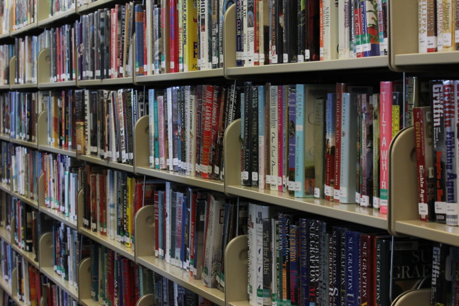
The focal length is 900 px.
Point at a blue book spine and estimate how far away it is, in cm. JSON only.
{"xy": [299, 142], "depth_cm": 181.3}
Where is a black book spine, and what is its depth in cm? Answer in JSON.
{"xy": [246, 135], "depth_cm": 198.0}
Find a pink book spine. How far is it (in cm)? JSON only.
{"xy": [384, 141], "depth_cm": 161.5}
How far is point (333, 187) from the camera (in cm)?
175.8
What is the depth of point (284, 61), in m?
1.856
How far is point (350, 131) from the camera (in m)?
1.706
